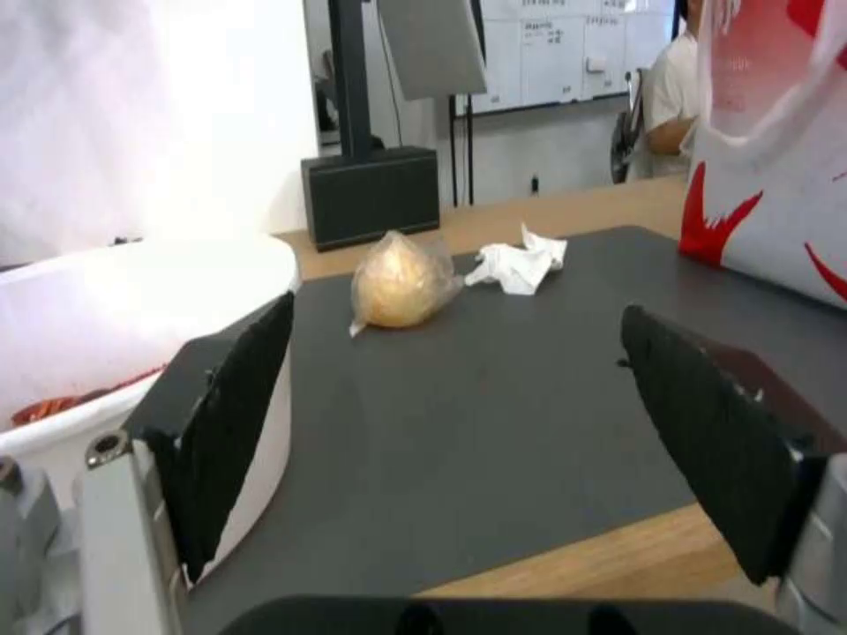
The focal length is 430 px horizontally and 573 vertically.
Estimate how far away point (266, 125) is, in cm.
73.4
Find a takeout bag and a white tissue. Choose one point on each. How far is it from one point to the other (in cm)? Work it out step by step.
Takeout bag: pixel (766, 204), depth: about 37.8 cm
White tissue: pixel (519, 270), depth: about 45.4 cm
Difference in the image plane: about 20.9 cm
Depth difference = 45.4 - 37.8 = 7.6 cm
Distance = sqrt(difference in the image plane^2 + depth difference^2) = sqrt(20.9^2 + 7.6^2) = 22.2 cm
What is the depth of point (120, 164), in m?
0.707
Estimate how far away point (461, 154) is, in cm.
284.7
